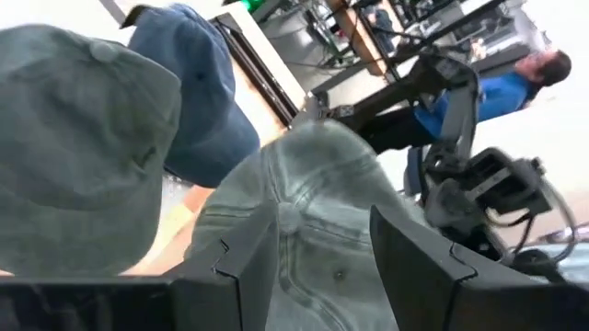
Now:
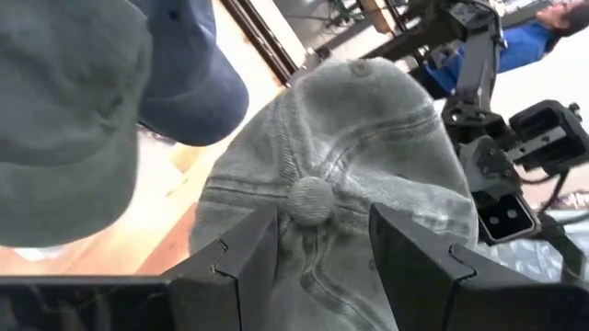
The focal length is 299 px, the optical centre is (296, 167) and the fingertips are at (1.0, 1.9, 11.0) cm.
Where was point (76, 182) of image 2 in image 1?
[113, 224]
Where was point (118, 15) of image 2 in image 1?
[161, 83]
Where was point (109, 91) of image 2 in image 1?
[146, 144]
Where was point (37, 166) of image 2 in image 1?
[82, 211]
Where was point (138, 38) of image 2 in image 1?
[173, 99]
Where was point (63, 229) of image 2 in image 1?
[94, 267]
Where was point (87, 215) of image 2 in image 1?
[116, 254]
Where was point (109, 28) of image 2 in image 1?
[152, 92]
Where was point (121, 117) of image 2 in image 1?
[153, 165]
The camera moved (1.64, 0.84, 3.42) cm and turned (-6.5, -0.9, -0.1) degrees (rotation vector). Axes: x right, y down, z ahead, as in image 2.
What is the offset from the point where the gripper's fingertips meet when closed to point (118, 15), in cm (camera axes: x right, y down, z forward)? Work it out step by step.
Match in image 1: (161, 83)
Lens distortion: small
Corrected for the turn = (161, 83) rotated by (6.5, 0.9, 0.1) degrees = (162, 46)
Shift in x = 162 - 118 = 44 px
Pixels from centre = 162 - 296 = -134 px
Depth = (focal length * move right - pixels from centre * move ahead) / shift = (299 * 1.64 - (-134) * 3.42) / 44 = (490.36 - (-458.28)) / 44 = 948.64 / 44 = 21.6 cm
Right of the camera ~ -13.1 cm
Down from the camera ~ -11.3 cm
Offset = (right, down, depth) - fingertips = (-13.1, -11.3, 21.6) - (1.0, 1.9, 11.0) = (-14.1, -13.2, 10.6) cm
Between the fingers? no
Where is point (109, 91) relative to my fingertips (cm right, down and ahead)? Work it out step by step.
Match in image 1: (146, 144)
Lens distortion: small
Corrected for the turn = (146, 144) rotated by (6.5, 0.9, 0.1) degrees = (150, 109)
Shift in x = 150 - 109 = 41 px
Pixels from centre = 150 - 296 = -146 px
Depth = (focal length * move right - pixels from centre * move ahead) / shift = (299 * 1.64 - (-146) * 3.42) / 41 = (490.36 - (-499.32)) / 41 = 989.68 / 41 = 24.1 cm
Right of the camera = (x - centre x) * depth / focal length = (109 - 296) * 24.1 / 299 = -15.1 cm
Down from the camera = (y - centre y) * depth / focal length = (91 - 167) * 24.1 / 299 = -6.1 cm
Offset = (right, down, depth) - fingertips = (-15.1, -6.1, 24.1) - (1.0, 1.9, 11.0) = (-16.1, -8.0, 13.1) cm
Between the fingers? no
